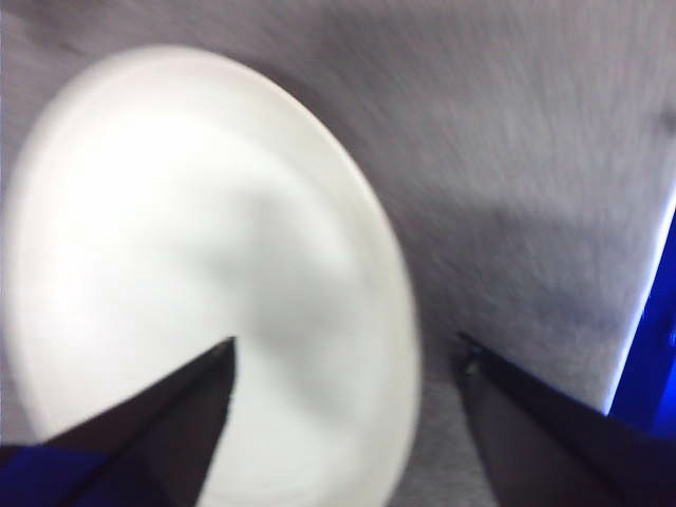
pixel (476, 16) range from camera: 14.7 cm
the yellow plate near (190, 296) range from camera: 20.8 cm
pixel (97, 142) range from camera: 20.3 cm
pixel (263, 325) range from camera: 19.3 cm
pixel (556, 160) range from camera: 14.3 cm
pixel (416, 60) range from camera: 15.7 cm
